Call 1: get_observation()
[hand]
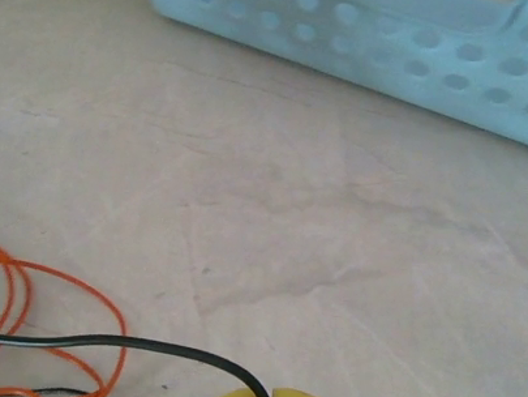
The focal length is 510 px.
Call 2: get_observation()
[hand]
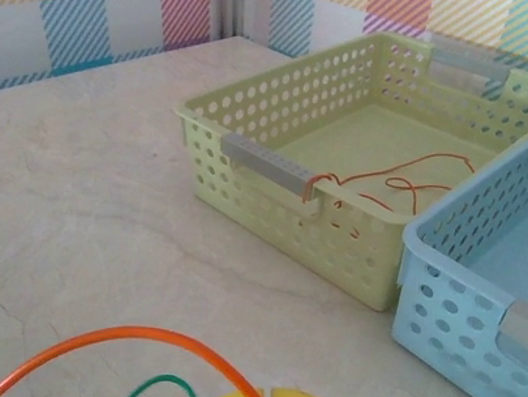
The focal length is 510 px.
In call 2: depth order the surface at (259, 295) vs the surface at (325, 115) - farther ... surface at (325, 115)
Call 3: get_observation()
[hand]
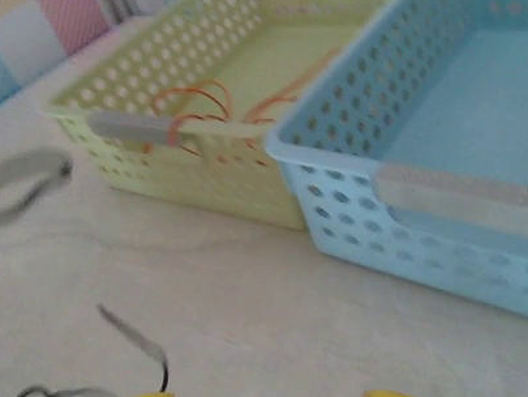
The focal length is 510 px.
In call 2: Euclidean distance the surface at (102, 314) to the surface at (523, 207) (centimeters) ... 32.6
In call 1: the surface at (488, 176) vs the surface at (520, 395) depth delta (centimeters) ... 3.6
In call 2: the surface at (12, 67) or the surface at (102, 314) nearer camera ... surface at (102, 314)
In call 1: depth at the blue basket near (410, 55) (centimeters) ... 18.4
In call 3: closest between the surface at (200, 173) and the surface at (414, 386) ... surface at (414, 386)
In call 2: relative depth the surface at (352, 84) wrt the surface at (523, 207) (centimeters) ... 14.7
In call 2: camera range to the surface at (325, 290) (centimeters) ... 34.7
